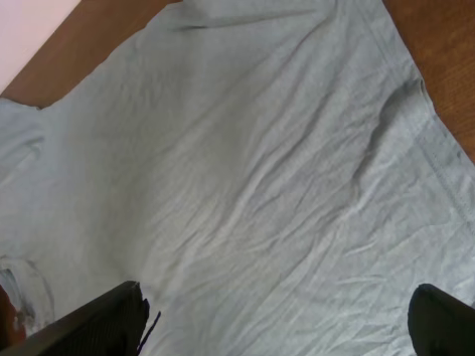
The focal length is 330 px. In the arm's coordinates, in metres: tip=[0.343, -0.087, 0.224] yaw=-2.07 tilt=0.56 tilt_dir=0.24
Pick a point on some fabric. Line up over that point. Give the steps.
Fabric: at (245, 174)
Spot straight below the gripper: (373, 210)
Offset right in the picture ~ -0.139 m
Offset up in the picture ~ 0.034 m
Picture right, in the arm's axes = (cos(yaw), sin(yaw)) = (cos(-2.07), sin(-2.07)) = (-0.479, -0.878)
Picture up, in the arm's axes = (-sin(yaw), cos(yaw)) = (0.878, -0.479)
Move = offset right * picture right + offset up * picture up = -0.139 * (-0.479, -0.878) + 0.034 * (0.878, -0.479) = (0.096, 0.106) m
Target = tip + move = (0.343, -0.087) + (0.096, 0.106) = (0.439, 0.019) m
Distance to move = sqrt(0.096**2 + 0.106**2) = 0.143 m
Lined up before the move (within 0.02 m)? 0.143 >= 0.02, so no
